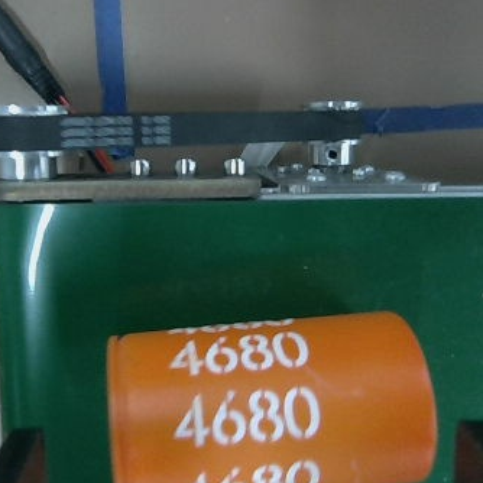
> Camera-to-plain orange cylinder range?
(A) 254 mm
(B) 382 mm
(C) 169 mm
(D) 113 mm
(C) 169 mm
